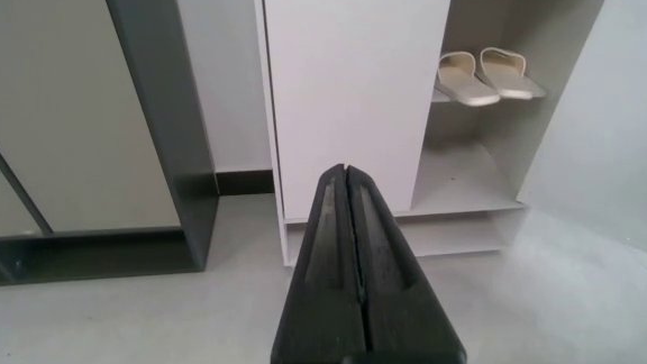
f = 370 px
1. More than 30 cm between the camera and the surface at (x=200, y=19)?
yes
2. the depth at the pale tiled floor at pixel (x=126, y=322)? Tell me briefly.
Close to 68.5 cm.
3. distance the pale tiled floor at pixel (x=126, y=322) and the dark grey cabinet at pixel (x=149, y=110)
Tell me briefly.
About 41.9 cm apart.
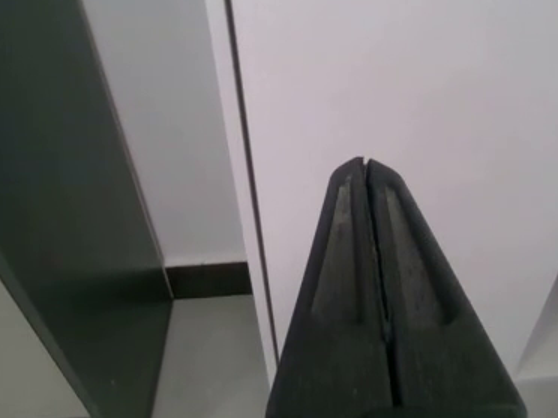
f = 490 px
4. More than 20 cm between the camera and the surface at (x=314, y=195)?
yes
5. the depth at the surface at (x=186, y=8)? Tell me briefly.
Close to 50.1 cm.
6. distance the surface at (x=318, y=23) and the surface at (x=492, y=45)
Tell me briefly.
About 9.6 cm apart.
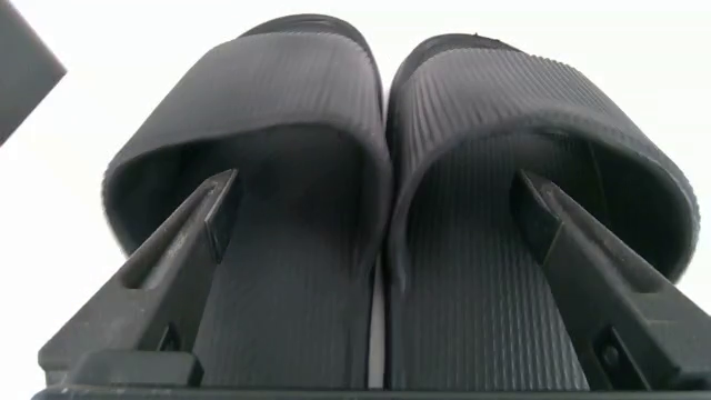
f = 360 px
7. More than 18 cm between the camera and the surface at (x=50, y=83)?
yes
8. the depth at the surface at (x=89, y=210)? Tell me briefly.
Close to 19.8 cm.
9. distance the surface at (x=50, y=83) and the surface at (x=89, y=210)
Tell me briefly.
About 10.7 cm apart.
